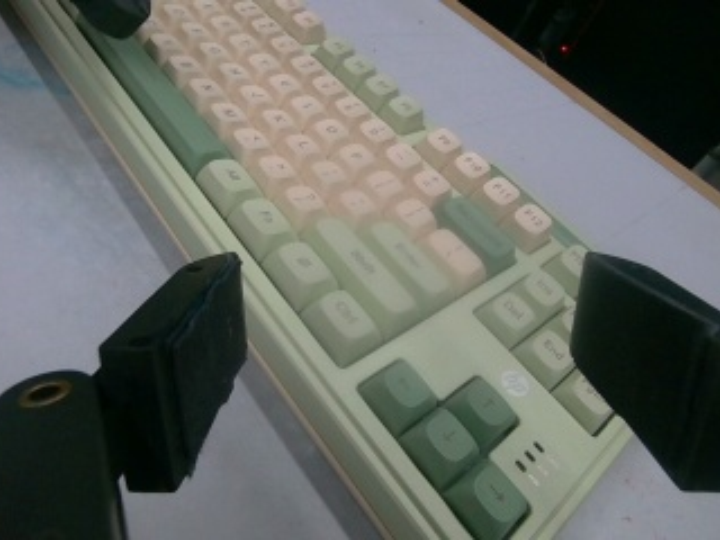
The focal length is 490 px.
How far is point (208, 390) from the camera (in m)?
0.080
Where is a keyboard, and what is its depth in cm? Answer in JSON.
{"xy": [412, 262], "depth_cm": 18.0}
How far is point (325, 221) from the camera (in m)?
0.178
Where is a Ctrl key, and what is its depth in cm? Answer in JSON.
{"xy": [340, 322], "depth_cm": 15.3}
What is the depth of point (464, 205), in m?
0.207
